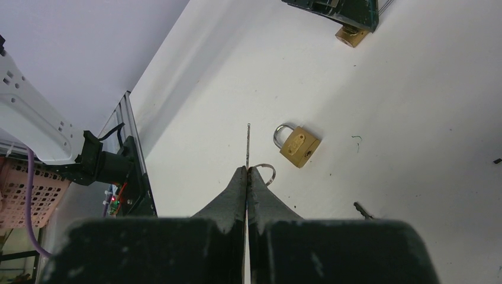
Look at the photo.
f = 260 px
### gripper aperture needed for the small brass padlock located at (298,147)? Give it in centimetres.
3.5

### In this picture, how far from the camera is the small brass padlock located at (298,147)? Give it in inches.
10.7

